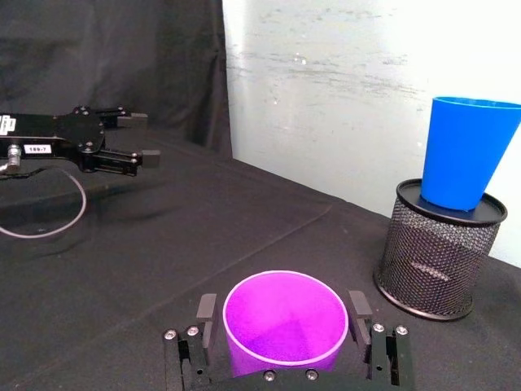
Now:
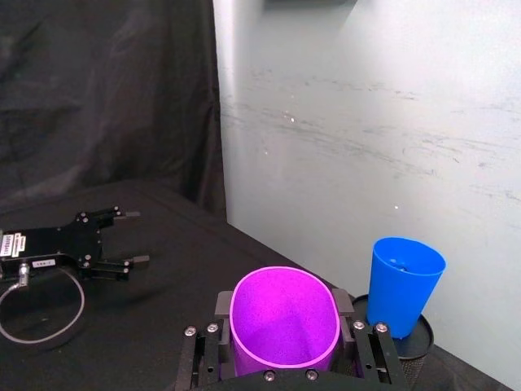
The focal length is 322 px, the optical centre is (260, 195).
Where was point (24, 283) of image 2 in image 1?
[15, 162]
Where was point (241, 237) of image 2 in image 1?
[255, 170]
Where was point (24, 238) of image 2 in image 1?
[13, 120]
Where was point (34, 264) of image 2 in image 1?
[26, 148]
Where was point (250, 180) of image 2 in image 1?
[258, 135]
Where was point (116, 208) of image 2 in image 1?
[120, 109]
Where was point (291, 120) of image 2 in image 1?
[302, 62]
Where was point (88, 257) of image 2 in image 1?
[89, 143]
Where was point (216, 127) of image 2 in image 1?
[221, 76]
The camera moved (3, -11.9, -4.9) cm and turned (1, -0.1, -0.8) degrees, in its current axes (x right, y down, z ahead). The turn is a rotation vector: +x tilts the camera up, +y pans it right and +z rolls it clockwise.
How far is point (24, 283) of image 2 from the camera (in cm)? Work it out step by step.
Match in image 1: (15, 162)
Lens distortion: small
Without the rotation = (15, 162) rotated by (-1, 0.1, 0.8) degrees = (17, 164)
Parallax in y = 164 − 283 = -119 px
Pixels from centre = 164 − 195 = -31 px
Depth = (focal length × move down − pixels from centre × move ahead) / parallax = (322 × (-11.9) − (-31) × (-4.9)) / (-119) = (-3831.8 − 151.9) / (-119) = -3983.7 / (-119) = 33.5 cm
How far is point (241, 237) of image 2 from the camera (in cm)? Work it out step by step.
Match in image 1: (255, 170)
Lens distortion: small
Without the rotation = (255, 170) rotated by (-1, 0.1, 0.8) degrees = (256, 176)
Parallax in y = 176 − 237 = -61 px
Pixels from centre = 176 − 195 = -19 px
Depth = (focal length × move down − pixels from centre × move ahead) / parallax = (322 × (-11.9) − (-19) × (-4.9)) / (-61) = (-3831.8 − 93.1) / (-61) = -3924.9 / (-61) = 64.3 cm
